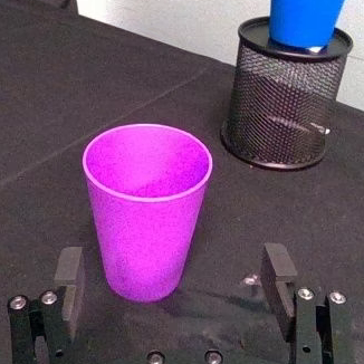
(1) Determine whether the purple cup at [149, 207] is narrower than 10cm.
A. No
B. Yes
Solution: B. Yes
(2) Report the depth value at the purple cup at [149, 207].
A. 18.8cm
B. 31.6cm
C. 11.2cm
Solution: A. 18.8cm
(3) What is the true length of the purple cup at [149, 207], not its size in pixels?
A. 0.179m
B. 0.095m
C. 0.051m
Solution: B. 0.095m
